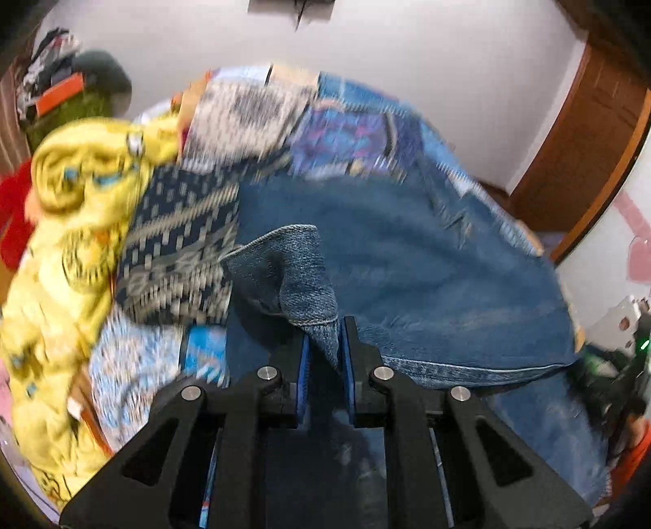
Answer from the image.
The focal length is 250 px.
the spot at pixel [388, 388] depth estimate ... 3 in
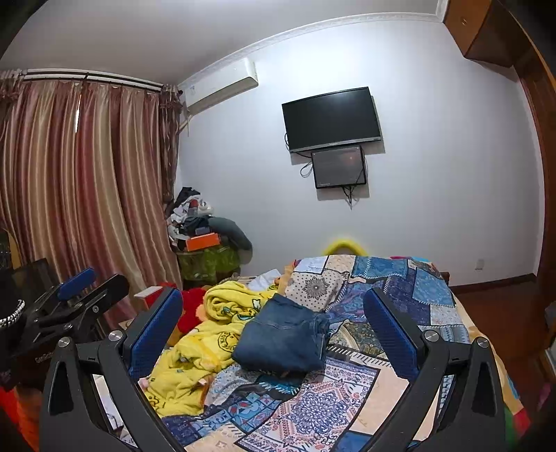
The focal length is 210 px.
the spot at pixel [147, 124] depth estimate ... 69 in
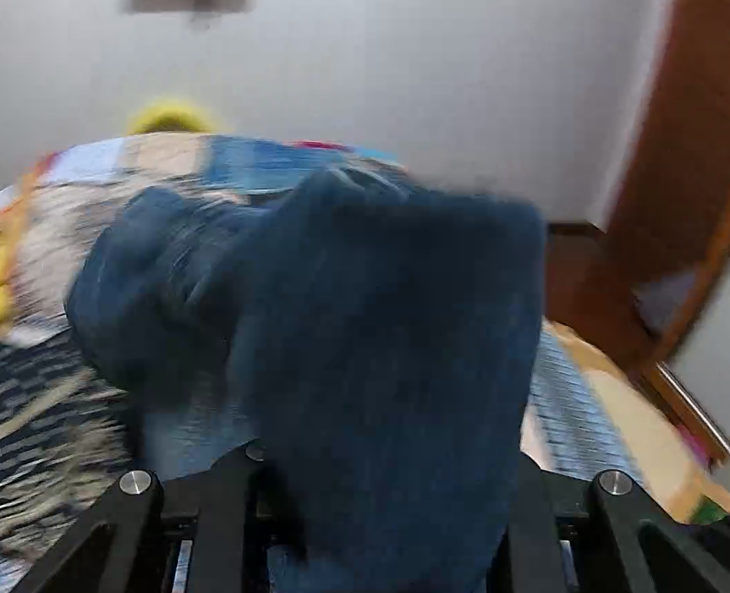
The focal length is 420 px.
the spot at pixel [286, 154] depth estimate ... 26 in
